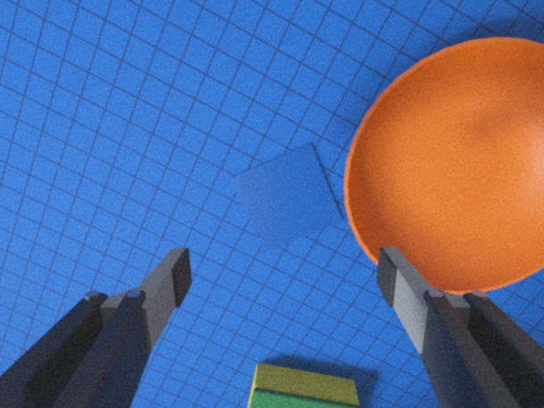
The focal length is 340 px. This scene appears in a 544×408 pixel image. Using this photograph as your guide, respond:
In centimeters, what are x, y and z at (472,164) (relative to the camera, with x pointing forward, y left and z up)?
(27.8, -16.3, 3.2)

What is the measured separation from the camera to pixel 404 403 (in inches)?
14.16

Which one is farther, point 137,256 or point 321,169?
point 137,256

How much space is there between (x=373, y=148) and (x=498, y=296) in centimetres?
19.2

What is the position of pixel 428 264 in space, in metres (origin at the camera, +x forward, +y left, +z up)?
(0.286, -0.131, -0.051)

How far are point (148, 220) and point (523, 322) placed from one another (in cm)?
36.5

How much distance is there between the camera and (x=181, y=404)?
1.228ft

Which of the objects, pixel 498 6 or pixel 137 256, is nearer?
pixel 498 6

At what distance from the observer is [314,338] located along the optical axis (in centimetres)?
34.1

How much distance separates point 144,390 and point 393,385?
26.4cm

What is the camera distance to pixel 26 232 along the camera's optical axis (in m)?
0.321

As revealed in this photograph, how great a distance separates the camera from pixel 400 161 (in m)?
0.281

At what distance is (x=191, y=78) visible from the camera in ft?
0.897

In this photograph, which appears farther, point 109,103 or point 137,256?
point 137,256

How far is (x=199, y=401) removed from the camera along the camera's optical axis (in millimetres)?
372

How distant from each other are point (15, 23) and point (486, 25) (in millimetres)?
353

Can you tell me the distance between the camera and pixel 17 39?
0.890 feet
